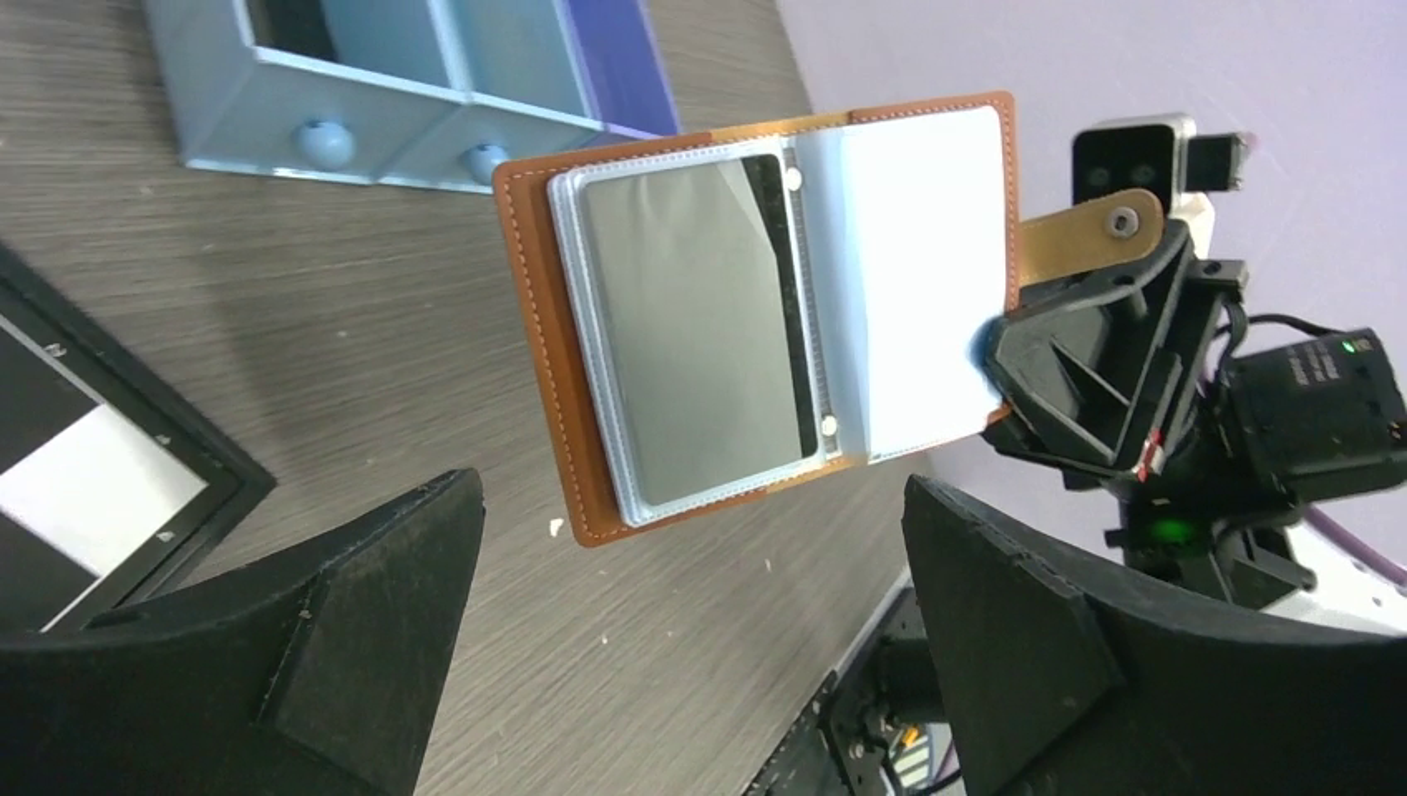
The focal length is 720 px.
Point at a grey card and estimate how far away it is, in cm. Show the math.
Position in the image: (676, 231)
Endpoints: (667, 171), (725, 484)
Size in the image = sqrt((725 - 667)**2 + (484 - 171)**2) = 318 px
Real size ~ 8.4 cm
Depth = focal length * real size / size in the image = 720 * 8.4 / 318 = 19.0 cm
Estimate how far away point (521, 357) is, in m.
0.361
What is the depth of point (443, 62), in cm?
26.8
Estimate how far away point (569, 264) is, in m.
0.173
